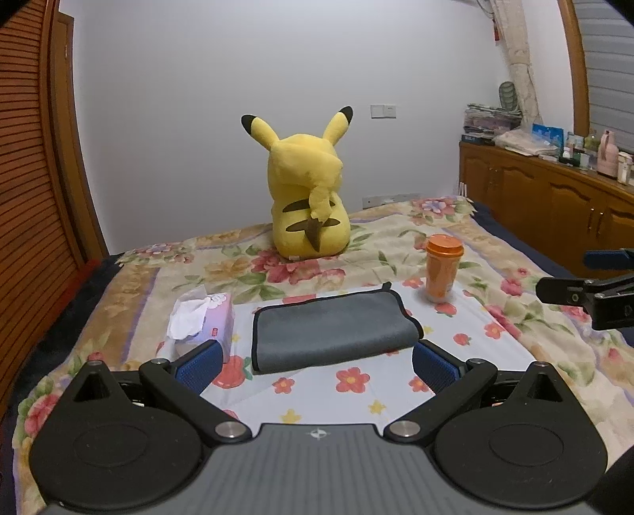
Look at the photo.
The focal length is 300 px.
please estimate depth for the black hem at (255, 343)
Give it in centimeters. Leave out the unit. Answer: 51
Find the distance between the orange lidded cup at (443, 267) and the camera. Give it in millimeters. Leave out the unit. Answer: 559
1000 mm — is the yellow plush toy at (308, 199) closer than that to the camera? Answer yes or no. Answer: Yes.
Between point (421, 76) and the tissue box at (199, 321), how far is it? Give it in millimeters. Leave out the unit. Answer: 1947
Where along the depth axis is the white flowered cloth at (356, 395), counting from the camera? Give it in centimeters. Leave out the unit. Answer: 42
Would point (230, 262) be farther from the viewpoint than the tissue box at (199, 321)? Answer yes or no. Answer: Yes.
